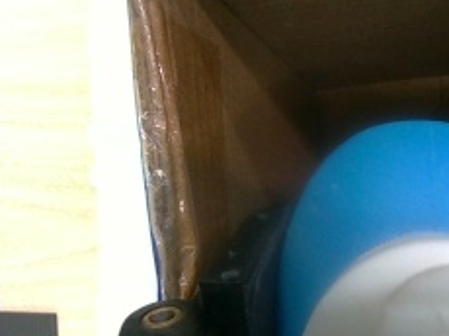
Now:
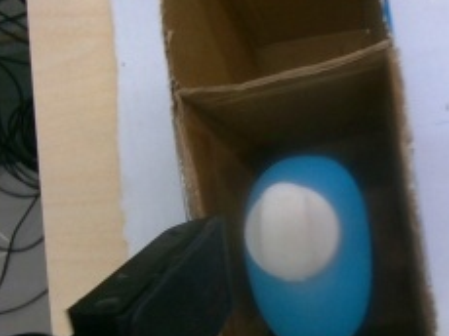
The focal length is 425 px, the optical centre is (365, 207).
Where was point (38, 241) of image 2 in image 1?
hidden
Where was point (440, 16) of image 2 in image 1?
out of view
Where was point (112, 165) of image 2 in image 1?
[81, 75]
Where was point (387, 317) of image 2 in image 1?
out of view
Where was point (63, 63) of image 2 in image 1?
out of view
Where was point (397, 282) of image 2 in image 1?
out of view
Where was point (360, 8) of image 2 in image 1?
out of view
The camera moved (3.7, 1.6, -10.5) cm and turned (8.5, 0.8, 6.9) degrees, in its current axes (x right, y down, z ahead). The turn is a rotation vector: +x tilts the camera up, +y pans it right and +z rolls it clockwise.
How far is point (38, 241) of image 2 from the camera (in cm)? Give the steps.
In image 1: hidden, so can't triangulate
Estimated depth ≈ 101.9 cm
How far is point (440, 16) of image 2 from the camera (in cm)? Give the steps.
In image 1: out of view, so can't triangulate
Estimated depth ≈ 35.1 cm
